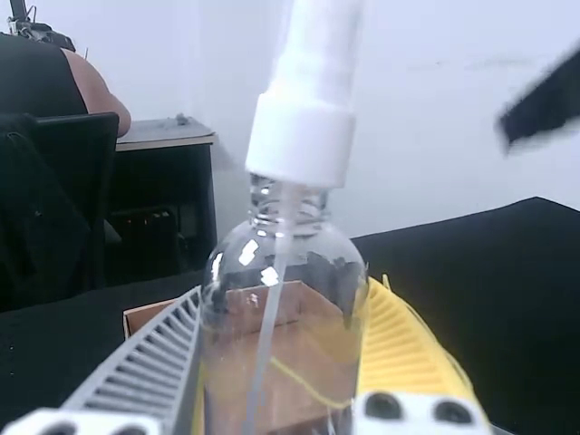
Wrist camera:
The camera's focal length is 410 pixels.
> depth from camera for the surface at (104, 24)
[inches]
68.2 inches
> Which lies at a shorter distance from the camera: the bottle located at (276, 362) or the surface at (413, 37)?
the bottle located at (276, 362)
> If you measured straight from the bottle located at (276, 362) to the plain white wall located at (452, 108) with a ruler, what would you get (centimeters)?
95.2 centimeters
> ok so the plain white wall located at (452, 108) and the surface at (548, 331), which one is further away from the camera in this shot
the plain white wall located at (452, 108)
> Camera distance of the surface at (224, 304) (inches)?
4.9 inches
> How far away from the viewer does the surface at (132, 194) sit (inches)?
66.7 inches
